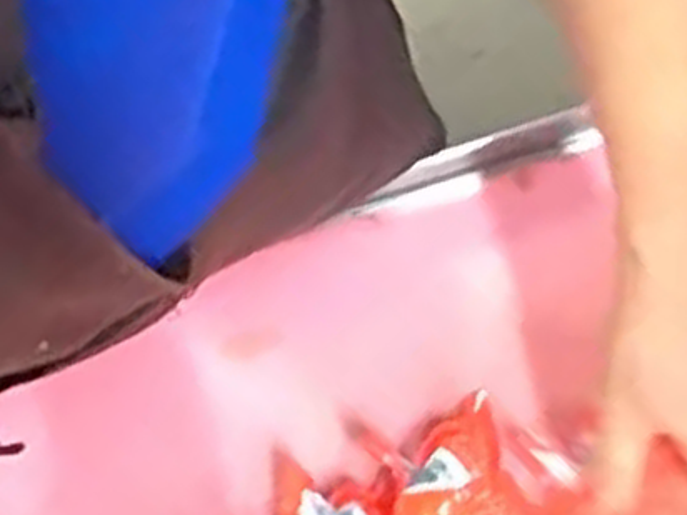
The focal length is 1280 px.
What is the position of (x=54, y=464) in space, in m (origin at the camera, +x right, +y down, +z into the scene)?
(-0.139, 0.101, 0.625)

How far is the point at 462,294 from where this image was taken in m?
0.63

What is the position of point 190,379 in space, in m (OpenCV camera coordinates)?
(-0.073, 0.060, 0.625)

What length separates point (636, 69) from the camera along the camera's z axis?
42.8 cm

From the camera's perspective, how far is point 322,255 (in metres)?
0.66

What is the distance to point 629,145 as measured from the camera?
0.44 meters

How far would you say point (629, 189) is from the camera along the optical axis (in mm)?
450

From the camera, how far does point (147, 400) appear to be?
0.62 metres

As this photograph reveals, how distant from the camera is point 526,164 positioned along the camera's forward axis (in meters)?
0.64

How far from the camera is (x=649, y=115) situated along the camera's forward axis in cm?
43.6

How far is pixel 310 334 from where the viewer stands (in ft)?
2.10
